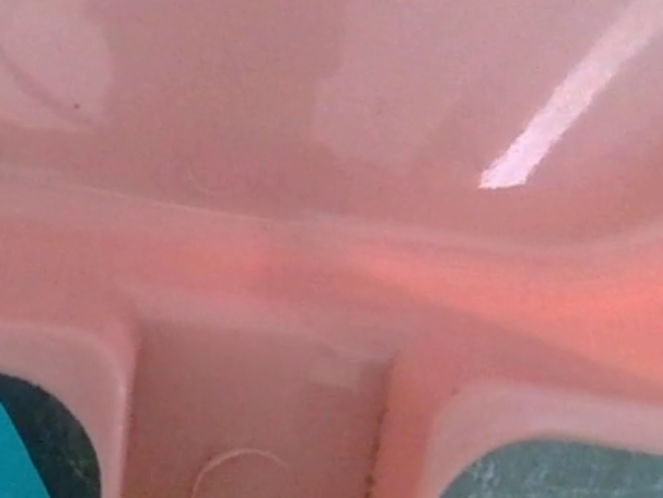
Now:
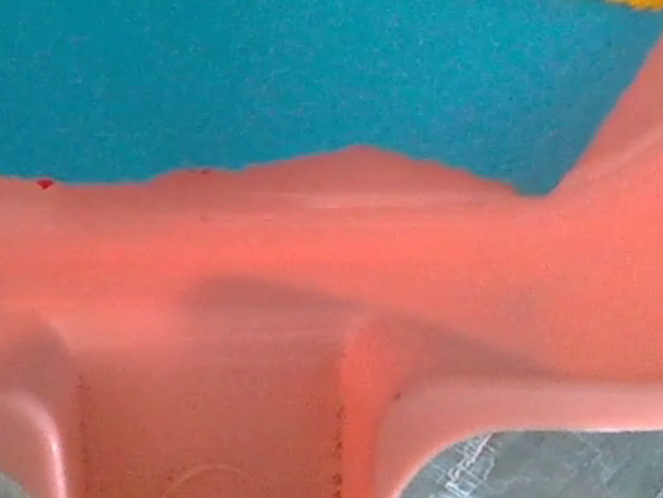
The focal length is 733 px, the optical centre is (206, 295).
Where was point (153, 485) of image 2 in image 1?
moved
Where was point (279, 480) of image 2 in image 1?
moved
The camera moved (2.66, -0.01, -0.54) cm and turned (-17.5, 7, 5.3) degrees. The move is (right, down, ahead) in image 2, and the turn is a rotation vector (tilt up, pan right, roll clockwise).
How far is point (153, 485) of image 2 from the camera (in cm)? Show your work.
In image 1: it moved, so can't triangulate
Depth by eye ~ 6.5 cm
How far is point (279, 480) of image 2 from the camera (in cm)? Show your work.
In image 1: it moved, so can't triangulate
Depth by eye ~ 6.5 cm
